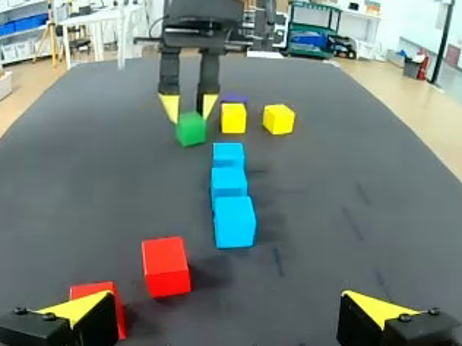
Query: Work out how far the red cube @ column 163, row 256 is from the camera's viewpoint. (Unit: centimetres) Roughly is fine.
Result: 20 cm
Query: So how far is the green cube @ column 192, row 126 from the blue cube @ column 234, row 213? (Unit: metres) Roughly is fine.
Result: 0.16 m
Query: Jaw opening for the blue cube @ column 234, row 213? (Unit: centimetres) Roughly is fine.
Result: 3 cm
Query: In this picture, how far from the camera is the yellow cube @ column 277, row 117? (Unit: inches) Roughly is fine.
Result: 16 in
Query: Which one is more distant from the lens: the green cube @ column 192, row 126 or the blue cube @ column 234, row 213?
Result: The green cube
